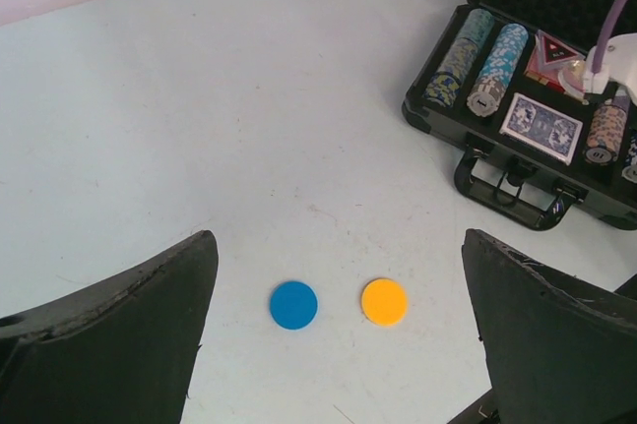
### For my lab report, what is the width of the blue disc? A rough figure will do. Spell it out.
Fifty-one millimetres.

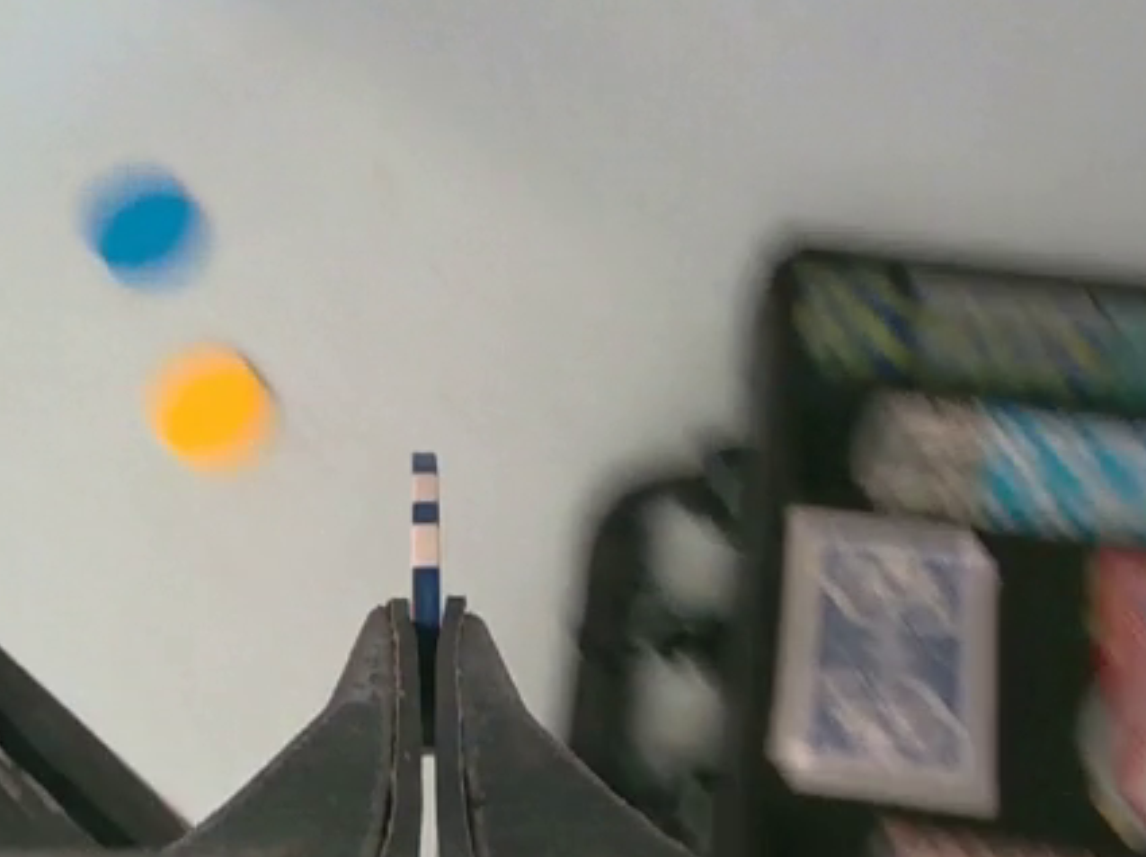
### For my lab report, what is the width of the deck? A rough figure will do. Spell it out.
Seventy-three millimetres.

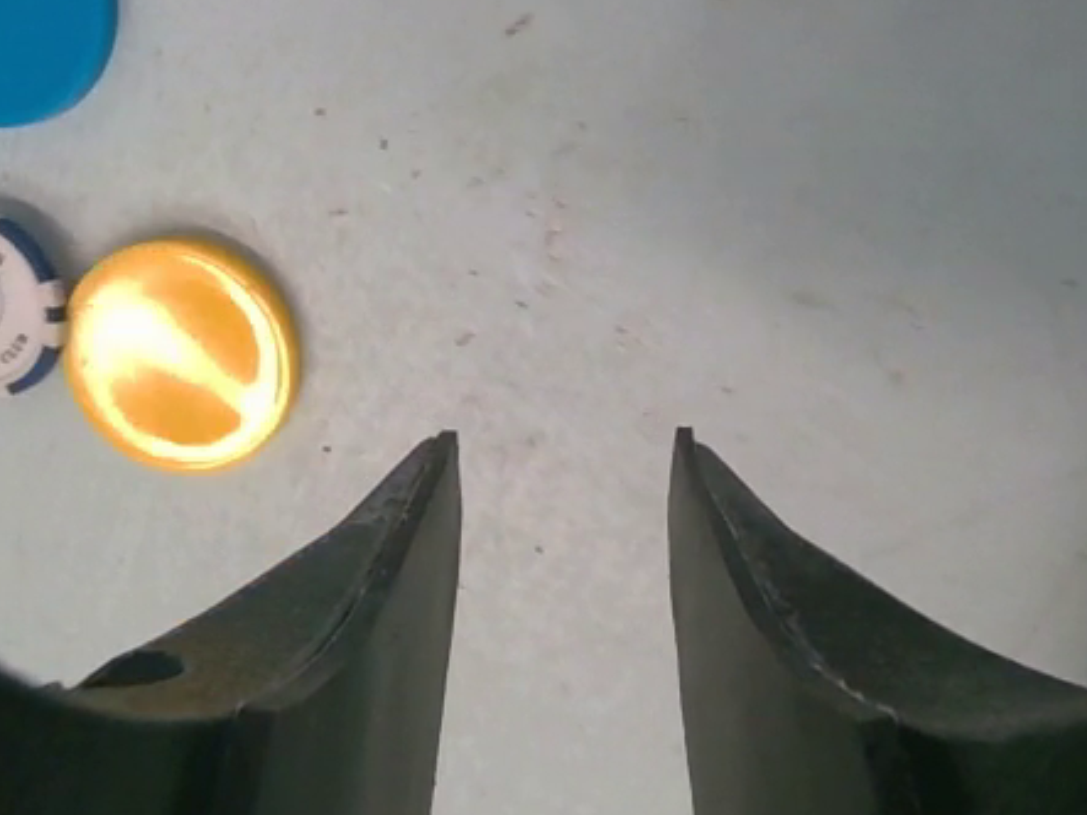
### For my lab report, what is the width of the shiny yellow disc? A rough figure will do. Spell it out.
Forty-nine millimetres.

